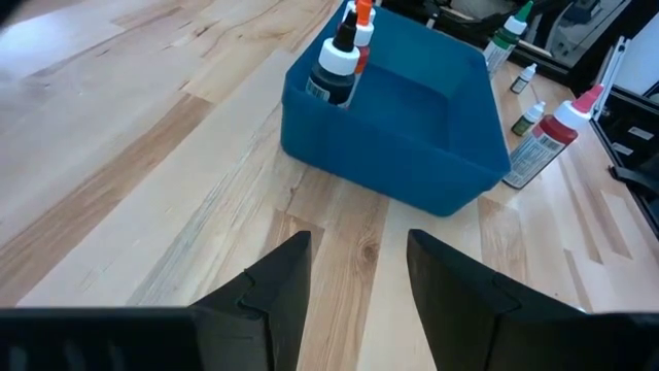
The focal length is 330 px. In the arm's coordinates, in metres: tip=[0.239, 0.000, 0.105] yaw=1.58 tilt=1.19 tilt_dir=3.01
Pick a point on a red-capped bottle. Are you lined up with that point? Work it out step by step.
Red-capped bottle: at (550, 137)
Where the gripper would land if it went straight down: (285, 366)
Error right in the image ≈ 0.218 m
Error up in the image ≈ 0.198 m
Image right, in the arm's axes = (cos(yaw), sin(yaw)) = (cos(1.58), sin(1.58)) = (-0.009, 1.000)
Image up, in the arm's axes = (-sin(yaw), cos(yaw)) = (-1.000, -0.009)
Move = error right × image right + error up × image up = 0.218 × (-0.009, 1.000) + 0.198 × (-1.000, -0.009) = (-0.200, 0.216) m
New position = tip + move = (0.239, 0.000) + (-0.200, 0.216) = (0.039, 0.216) m
Distance to move = √((-0.200)² + 0.216²) = 0.294 m
Lined up (within 0.02 m)? 0.294 ≥ 0.02, so no
